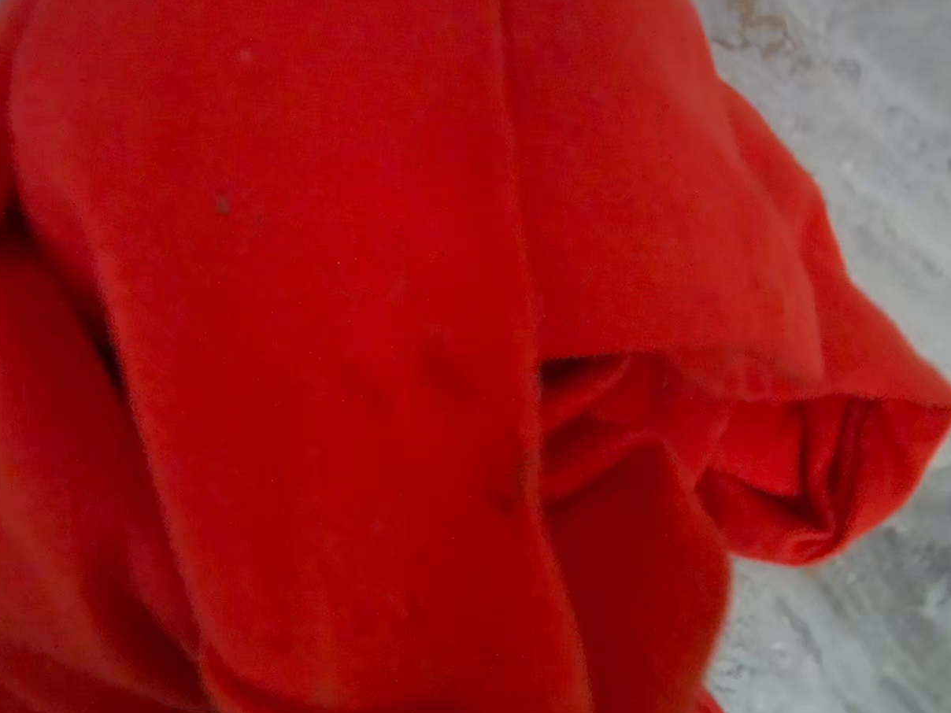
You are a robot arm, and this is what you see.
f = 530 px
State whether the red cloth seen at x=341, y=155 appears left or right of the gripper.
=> Looks like left.
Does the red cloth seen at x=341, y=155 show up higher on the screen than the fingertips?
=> Yes.
